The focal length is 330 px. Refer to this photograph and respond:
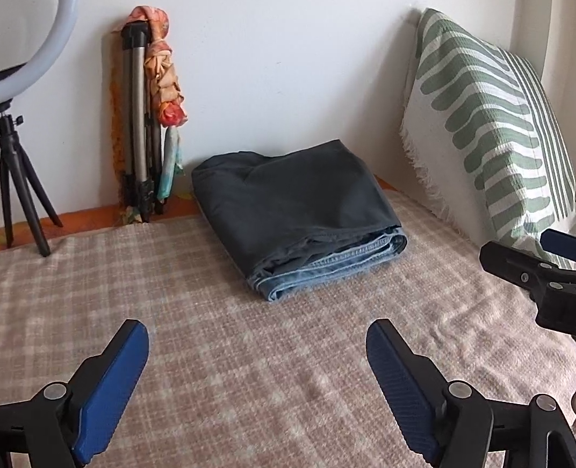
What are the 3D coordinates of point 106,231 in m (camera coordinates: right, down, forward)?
(-0.269, -0.003, 0.437)

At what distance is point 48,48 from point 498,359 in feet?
2.212

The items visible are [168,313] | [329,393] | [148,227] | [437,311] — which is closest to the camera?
[329,393]

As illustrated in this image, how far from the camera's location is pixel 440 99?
575mm

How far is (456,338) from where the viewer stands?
35.7 centimetres

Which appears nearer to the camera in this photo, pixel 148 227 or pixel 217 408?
pixel 217 408

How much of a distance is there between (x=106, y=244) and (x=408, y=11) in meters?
0.739

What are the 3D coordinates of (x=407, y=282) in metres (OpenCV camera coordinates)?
(0.168, 0.068, 0.440)

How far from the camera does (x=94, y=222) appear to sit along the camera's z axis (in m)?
0.464

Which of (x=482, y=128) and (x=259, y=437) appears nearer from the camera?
(x=259, y=437)

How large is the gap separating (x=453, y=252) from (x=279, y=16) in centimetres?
49.5

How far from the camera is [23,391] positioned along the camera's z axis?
0.702 ft

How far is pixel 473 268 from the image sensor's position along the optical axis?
0.491 meters

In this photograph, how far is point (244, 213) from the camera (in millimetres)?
426

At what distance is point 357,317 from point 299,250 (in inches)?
4.18

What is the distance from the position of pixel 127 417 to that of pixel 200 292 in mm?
175

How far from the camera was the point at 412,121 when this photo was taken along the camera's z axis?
629mm

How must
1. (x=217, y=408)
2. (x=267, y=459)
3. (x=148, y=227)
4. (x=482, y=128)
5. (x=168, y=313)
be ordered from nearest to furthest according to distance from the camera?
1. (x=267, y=459)
2. (x=217, y=408)
3. (x=168, y=313)
4. (x=148, y=227)
5. (x=482, y=128)

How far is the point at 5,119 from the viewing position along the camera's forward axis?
29.2cm

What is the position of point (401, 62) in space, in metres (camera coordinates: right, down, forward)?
(0.258, -0.376, 0.630)

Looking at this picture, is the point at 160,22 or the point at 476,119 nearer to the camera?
the point at 160,22

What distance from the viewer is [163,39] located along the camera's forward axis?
1.200 feet

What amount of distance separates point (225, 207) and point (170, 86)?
18.8 centimetres
